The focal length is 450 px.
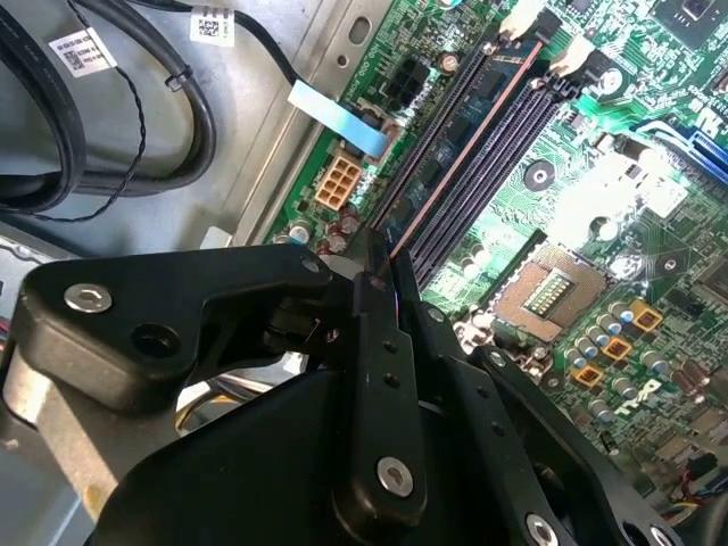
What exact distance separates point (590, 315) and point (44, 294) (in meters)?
0.205

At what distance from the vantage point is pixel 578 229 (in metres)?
0.185

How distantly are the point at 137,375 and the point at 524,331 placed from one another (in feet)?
0.584

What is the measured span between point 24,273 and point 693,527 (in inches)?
10.83

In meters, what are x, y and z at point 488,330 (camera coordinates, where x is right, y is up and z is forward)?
(0.057, -0.026, 0.204)

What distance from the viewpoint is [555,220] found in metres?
0.183

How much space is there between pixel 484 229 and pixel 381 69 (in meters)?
0.074

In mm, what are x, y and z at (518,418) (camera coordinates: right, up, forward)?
(35, -33, 102)

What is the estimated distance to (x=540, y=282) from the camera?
0.194 meters

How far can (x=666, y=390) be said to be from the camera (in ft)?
0.742

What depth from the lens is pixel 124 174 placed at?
173 millimetres

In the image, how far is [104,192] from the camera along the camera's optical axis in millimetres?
175

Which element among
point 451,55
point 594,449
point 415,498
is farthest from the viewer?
point 451,55

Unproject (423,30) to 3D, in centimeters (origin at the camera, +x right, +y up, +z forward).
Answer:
(2.0, 8.1, 15.0)

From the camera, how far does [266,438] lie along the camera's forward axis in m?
0.068

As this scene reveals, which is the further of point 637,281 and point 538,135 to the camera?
point 637,281

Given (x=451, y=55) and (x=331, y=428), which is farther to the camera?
(x=451, y=55)

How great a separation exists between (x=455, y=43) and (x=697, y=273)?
146 millimetres

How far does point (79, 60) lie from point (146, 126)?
1.17 inches

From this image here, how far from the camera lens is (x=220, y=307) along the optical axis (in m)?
0.087

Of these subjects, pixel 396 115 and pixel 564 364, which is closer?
pixel 396 115

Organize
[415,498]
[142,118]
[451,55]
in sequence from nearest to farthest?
[415,498]
[451,55]
[142,118]

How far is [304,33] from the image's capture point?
16.2 centimetres
